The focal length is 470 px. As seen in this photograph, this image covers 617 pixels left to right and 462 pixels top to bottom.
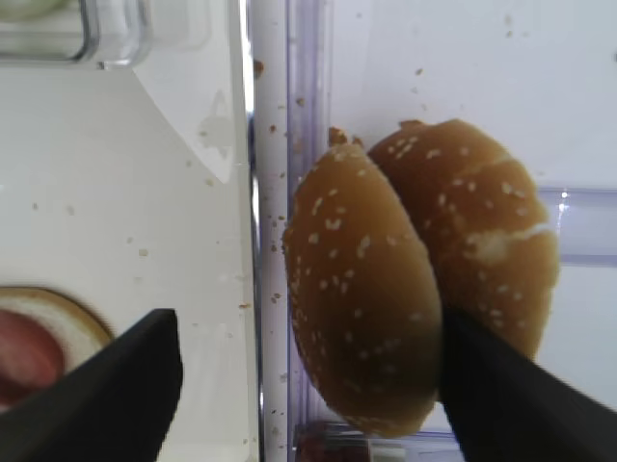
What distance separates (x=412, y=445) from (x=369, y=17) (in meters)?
0.21

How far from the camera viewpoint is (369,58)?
17.9 cm

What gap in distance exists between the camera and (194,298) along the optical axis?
217 mm

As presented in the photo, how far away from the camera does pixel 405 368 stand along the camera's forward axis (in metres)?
0.10

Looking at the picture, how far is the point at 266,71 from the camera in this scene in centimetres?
18.1

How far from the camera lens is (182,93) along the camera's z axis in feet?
0.60

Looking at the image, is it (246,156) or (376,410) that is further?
(246,156)

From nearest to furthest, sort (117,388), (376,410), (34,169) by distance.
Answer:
1. (117,388)
2. (376,410)
3. (34,169)

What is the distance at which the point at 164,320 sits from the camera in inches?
4.21

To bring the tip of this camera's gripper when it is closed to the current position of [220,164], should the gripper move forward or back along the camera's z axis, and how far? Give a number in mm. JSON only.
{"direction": "forward", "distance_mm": 74}

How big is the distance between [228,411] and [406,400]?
16.0 cm

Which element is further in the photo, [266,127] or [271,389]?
[271,389]

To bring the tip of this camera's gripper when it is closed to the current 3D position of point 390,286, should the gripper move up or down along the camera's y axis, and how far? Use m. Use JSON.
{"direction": "up", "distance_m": 0.018}

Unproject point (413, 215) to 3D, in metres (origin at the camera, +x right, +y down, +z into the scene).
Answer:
(0.028, 0.000, 0.129)

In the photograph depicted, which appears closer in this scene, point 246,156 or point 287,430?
point 246,156

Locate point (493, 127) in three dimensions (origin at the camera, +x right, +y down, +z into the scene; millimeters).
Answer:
(72, -35, 187)

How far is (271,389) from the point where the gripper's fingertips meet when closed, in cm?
13.2

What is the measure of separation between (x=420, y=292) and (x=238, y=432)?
18.4 centimetres

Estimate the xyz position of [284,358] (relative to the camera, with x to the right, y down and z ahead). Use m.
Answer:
(-0.013, 0.070, 0.231)

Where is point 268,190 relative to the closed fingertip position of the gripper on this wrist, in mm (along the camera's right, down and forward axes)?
(-18, -44, 80)

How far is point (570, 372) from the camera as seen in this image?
0.23 m

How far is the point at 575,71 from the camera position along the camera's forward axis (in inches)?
7.04

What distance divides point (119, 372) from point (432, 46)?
15.2 centimetres

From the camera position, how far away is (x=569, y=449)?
0.06m

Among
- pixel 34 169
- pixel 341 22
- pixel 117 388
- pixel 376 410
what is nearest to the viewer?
pixel 117 388

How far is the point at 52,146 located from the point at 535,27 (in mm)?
192

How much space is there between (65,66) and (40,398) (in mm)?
143
